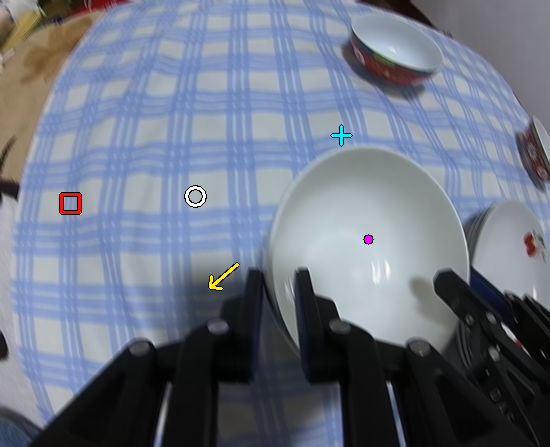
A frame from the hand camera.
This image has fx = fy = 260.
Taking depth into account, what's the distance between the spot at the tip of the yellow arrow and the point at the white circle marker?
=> roughly 6.4 cm
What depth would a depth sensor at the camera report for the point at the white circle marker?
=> roughly 17.6 cm
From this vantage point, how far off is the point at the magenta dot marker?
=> roughly 17.3 cm
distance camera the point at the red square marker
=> roughly 16.1 cm
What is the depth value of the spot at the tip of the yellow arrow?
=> roughly 16.2 cm
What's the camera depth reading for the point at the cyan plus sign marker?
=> roughly 20.3 cm
